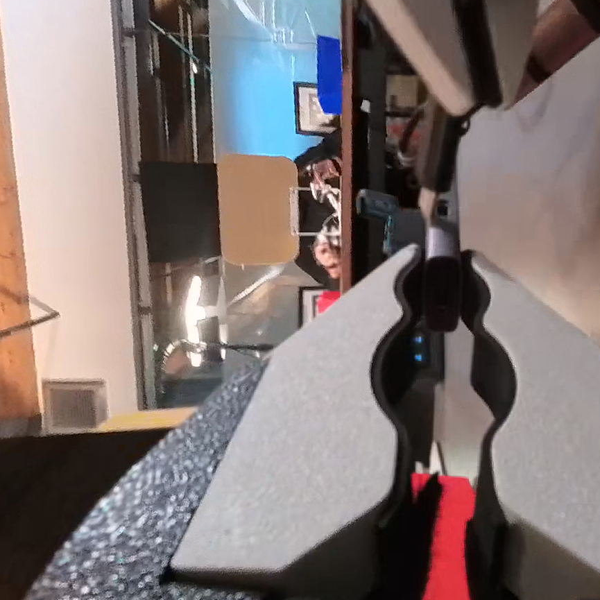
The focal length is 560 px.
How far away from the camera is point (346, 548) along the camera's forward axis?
6.8cm

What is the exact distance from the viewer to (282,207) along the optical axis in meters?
1.859

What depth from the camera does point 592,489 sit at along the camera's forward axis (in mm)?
65

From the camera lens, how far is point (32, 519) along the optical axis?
25.96 inches

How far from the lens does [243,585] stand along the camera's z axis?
6.6 cm

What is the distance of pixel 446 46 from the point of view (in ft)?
0.331

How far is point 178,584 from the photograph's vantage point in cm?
6.8
